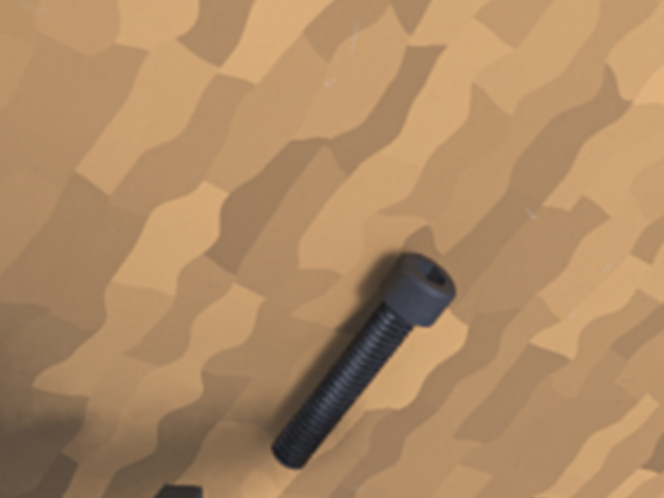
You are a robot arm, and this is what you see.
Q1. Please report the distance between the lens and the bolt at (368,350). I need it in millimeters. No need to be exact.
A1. 198 millimetres

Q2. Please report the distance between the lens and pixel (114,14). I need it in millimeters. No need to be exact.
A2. 160 millimetres

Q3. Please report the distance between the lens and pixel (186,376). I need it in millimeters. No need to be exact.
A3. 205 millimetres

